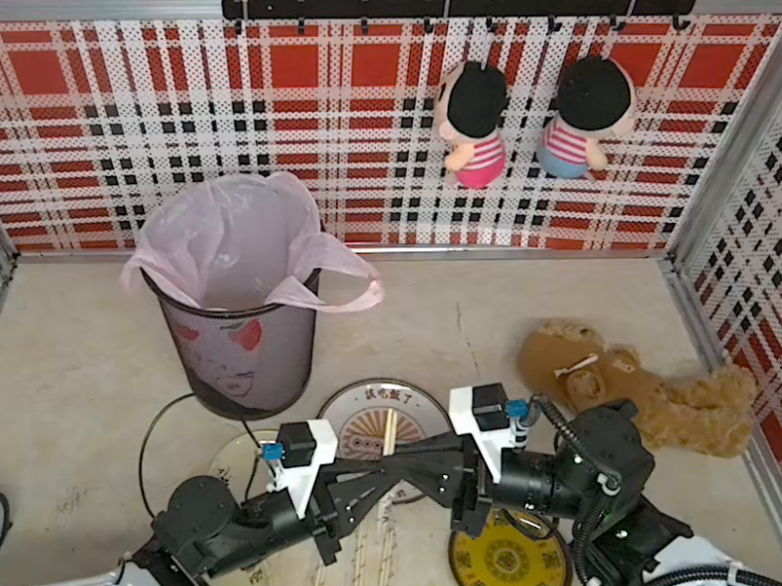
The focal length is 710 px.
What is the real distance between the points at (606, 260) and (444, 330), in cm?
33.9
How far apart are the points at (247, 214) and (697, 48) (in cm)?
66.1
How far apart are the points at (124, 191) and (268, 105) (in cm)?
29.6
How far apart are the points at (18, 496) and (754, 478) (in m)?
1.007
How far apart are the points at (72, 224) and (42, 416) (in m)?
0.364
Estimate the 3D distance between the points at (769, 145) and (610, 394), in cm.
46.4
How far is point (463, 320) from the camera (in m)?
1.149
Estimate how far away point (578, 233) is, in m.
1.259
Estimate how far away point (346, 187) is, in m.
1.205
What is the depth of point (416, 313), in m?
1.165
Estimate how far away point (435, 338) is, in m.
1.153
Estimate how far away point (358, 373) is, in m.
1.078
